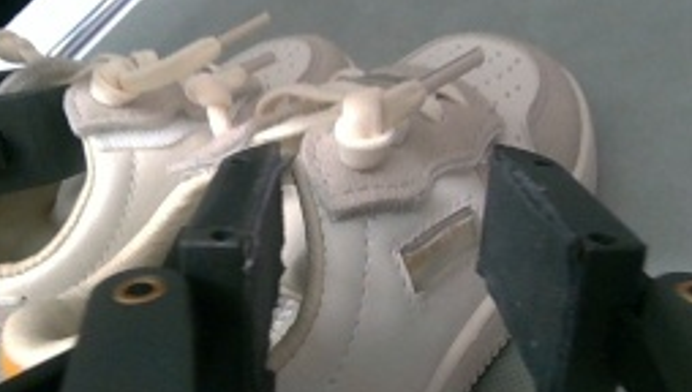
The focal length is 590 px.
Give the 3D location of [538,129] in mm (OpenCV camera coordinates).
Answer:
(45, -16, 140)

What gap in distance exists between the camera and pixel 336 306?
99mm

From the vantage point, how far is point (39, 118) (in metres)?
0.133

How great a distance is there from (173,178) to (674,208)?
0.121 meters

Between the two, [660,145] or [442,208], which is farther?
[660,145]

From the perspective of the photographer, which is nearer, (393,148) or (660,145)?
(393,148)

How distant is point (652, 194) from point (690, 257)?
2.0 centimetres

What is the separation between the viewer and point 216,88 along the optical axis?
0.125 meters

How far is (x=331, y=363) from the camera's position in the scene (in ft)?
0.315

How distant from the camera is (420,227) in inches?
4.33

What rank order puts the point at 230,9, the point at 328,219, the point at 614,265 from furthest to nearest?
1. the point at 230,9
2. the point at 328,219
3. the point at 614,265

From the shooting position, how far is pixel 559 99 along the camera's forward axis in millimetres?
151

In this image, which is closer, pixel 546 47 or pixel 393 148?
pixel 393 148

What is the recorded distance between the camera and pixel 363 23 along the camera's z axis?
0.255 m

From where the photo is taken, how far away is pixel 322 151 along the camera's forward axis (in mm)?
107

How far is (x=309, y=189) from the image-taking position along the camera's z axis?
0.333 feet

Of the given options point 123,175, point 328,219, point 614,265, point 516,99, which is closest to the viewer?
point 614,265

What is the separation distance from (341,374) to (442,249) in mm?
31

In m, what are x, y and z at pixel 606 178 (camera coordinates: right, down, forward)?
(0.070, -0.005, 0.162)

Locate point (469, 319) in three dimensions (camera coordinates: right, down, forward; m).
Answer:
(0.025, 0.025, 0.120)

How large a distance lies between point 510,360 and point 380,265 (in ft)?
0.172

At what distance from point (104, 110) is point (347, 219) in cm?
6.4

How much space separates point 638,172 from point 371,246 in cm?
9.3
